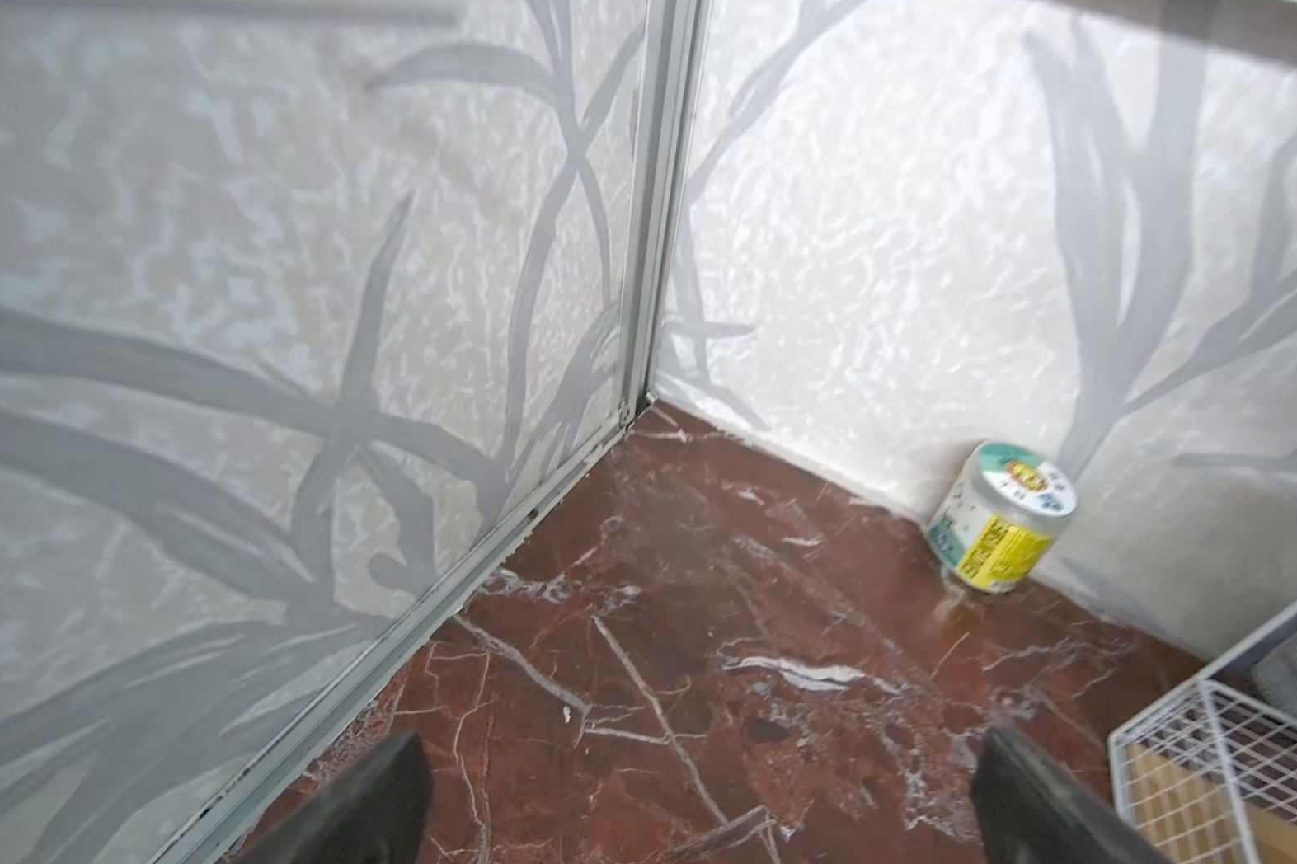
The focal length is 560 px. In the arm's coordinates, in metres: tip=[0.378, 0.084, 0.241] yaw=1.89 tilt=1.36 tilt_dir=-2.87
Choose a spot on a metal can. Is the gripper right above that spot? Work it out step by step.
Metal can: at (1007, 509)
Where the gripper would land: below the picture
Error right in the picture ≈ 0.267 m
Error up in the picture ≈ 0.249 m
Picture right, in the arm's axes = (cos(yaw), sin(yaw)) = (cos(1.89), sin(1.89)) = (-0.314, 0.949)
Picture up, in the arm's axes = (-sin(yaw), cos(yaw)) = (-0.949, -0.314)
Move = error right · picture right + error up · picture up = 0.267 · (-0.314, 0.949) + 0.249 · (-0.949, -0.314) = (-0.320, 0.175) m
Goal = tip + move = (0.378, 0.084) + (-0.320, 0.175) = (0.058, 0.259) m
Length of the move = √((-0.320)² + 0.175²) = 0.365 m
Lined up (within 0.02 m)? 0.365 ≥ 0.02, so no
